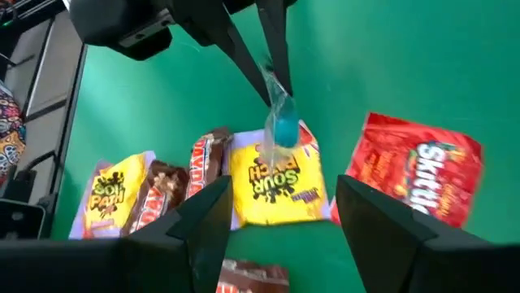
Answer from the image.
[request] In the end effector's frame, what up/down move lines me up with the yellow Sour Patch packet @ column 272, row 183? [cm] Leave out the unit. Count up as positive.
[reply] -4.0
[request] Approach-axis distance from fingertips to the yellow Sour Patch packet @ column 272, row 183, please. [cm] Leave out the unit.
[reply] 7.9
